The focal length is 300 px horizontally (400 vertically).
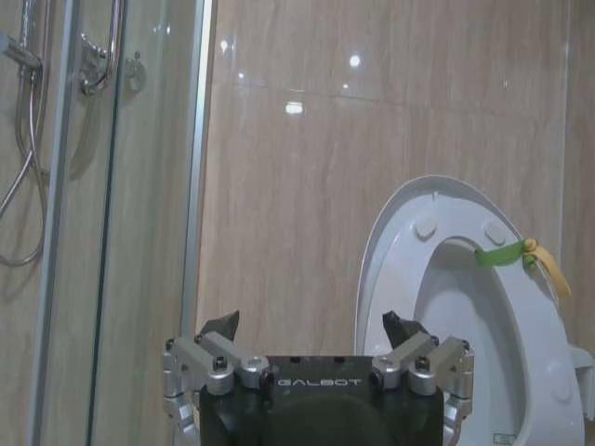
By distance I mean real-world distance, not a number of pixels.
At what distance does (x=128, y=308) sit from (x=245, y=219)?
0.36 metres

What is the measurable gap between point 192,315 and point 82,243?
42.1 cm

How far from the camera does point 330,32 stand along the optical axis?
895 millimetres

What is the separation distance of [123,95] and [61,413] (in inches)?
15.45

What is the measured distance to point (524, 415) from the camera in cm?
50.4

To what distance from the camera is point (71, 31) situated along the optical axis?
432 mm

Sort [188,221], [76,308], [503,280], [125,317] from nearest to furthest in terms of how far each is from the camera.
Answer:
[76,308] → [503,280] → [125,317] → [188,221]

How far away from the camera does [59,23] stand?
86.2cm

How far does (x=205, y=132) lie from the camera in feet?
2.85

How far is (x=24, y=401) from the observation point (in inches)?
32.72

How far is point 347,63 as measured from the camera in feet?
2.92

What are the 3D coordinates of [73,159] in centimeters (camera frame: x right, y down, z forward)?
(-33.4, -7.6, 45.3)

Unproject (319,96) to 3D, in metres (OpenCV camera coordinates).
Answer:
(0.067, -0.289, 0.887)

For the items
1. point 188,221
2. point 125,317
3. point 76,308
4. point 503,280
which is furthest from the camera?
point 188,221

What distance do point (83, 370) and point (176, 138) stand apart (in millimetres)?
485

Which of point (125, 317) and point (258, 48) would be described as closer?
point (125, 317)

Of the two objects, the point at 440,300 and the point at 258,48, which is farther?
the point at 258,48

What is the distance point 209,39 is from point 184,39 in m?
0.07

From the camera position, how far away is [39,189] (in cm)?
85.9

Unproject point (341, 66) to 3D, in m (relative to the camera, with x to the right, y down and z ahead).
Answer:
(0.134, -0.357, 0.891)

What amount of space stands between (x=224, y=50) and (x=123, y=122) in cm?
43.8

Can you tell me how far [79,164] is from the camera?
18.24 inches

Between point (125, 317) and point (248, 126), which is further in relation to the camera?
point (248, 126)
